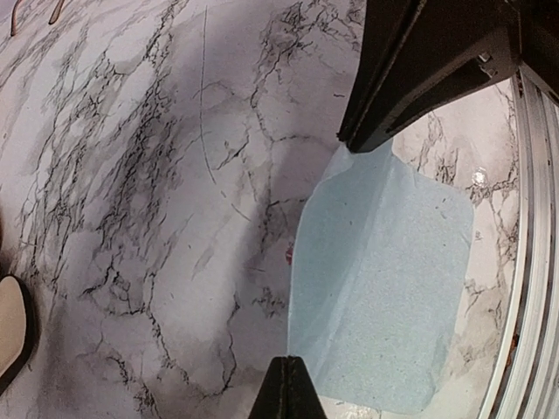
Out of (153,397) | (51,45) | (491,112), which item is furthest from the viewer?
(51,45)

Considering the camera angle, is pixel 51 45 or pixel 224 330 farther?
pixel 51 45

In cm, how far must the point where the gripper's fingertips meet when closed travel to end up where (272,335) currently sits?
5.0

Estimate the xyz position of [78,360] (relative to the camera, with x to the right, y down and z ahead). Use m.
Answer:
(-0.124, 0.086, 0.132)

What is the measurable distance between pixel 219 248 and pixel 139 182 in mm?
67

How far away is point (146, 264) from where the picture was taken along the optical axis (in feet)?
0.495

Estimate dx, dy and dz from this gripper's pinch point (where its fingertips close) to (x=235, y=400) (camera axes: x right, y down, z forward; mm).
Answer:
(-27, 42, 38)

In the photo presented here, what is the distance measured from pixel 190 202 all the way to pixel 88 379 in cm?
12.6

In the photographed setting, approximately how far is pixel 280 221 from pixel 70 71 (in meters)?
0.239

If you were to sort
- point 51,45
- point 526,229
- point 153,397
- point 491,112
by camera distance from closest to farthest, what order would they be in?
point 153,397, point 526,229, point 491,112, point 51,45

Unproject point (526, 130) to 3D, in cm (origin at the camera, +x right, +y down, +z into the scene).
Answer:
(21.1, -7.5, 19.1)

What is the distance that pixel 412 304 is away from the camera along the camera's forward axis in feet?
0.484

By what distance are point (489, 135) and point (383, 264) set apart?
139mm

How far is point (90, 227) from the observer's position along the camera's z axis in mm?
156

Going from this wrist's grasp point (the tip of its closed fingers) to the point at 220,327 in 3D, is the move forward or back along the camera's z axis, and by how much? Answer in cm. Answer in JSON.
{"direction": "forward", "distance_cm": 4.9}

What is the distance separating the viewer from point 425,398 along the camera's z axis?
13.1 cm

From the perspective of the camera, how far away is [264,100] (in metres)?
0.184

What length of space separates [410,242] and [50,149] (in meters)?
0.260

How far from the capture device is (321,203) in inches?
6.37

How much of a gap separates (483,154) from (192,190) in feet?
0.656

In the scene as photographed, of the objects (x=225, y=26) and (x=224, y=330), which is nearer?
(x=224, y=330)

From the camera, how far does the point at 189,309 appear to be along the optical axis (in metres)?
0.145

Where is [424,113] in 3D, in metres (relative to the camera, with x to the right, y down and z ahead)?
(0.059, -0.043, 0.110)

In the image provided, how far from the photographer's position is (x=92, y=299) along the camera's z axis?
5.64 inches

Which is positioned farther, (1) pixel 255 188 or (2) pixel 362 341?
(1) pixel 255 188

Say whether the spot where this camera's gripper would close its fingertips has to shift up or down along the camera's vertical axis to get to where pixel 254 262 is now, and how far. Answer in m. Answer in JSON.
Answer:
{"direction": "up", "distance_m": 0.029}

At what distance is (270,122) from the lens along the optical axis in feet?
0.587
